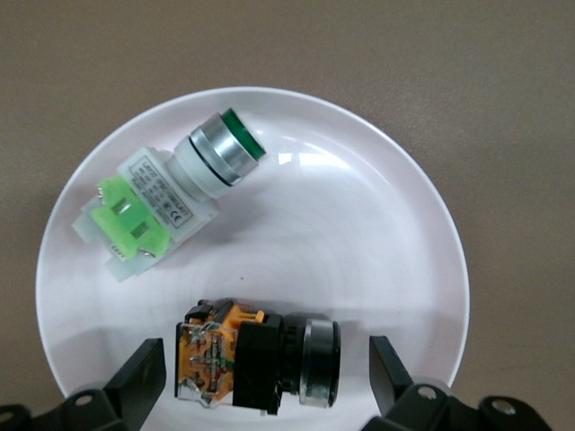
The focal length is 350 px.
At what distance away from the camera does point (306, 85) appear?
0.506 ft

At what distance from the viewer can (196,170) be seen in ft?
0.442

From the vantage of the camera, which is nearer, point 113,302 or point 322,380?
point 322,380

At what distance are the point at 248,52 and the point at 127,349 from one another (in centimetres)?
15.1

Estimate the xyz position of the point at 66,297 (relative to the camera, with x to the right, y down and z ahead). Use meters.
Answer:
(-0.101, 0.037, 0.156)

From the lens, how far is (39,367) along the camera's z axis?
17.4 cm

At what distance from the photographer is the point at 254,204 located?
0.158 metres

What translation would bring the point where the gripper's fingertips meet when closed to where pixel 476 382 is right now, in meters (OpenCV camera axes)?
(0.102, 0.021, 0.004)

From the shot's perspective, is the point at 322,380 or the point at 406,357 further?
the point at 406,357

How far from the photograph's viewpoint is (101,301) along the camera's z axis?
16.3cm

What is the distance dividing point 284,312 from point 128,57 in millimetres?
137

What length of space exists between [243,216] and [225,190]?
0.021 metres

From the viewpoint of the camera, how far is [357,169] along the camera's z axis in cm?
15.1

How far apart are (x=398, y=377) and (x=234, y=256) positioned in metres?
0.086

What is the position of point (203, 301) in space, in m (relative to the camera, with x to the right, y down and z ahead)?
(-0.041, 0.040, 0.165)

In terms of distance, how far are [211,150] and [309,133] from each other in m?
0.042

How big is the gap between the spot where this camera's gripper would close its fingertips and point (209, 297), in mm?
35

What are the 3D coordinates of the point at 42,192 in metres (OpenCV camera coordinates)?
(-0.117, -0.012, 0.163)

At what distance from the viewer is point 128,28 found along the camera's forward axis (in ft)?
0.504

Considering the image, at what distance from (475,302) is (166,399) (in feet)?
0.513

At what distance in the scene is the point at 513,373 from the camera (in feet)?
0.546

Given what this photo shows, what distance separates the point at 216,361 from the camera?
141 mm

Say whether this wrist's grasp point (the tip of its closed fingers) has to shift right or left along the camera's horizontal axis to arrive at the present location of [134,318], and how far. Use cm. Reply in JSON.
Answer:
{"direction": "left", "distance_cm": 6.4}

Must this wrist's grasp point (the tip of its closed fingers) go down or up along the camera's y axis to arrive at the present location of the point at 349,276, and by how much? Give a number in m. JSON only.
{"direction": "up", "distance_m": 0.032}
